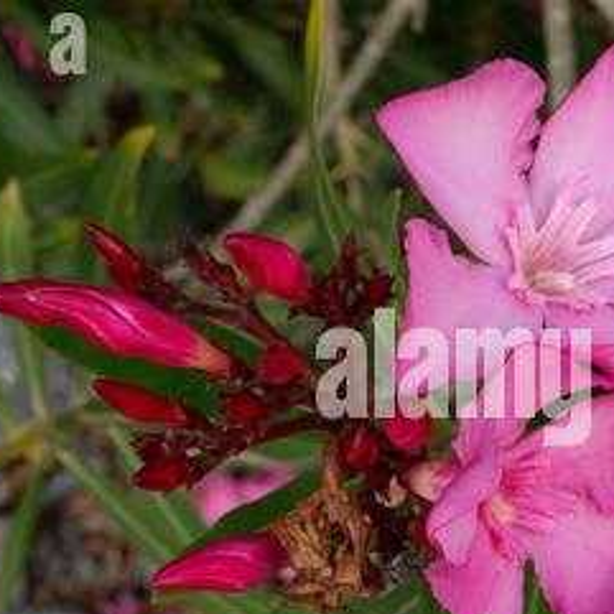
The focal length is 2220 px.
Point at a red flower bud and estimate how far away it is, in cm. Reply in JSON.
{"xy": [108, 322], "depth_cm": 25.1}
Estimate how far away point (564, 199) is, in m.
0.27
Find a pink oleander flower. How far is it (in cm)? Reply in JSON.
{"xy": [571, 217], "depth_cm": 26.6}
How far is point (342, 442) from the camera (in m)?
0.26
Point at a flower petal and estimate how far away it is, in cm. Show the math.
Position in the image: (472, 149)
Edges: (472, 250), (477, 70)
Size in pixels = sqrt((477 - 472)**2 + (250 - 70)**2) = 180 px
Real size ~ 2.1 cm
Depth = focal length * real size / size in pixels = 2220 * 2.1 / 180 = 25.9 cm
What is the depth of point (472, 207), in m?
0.26
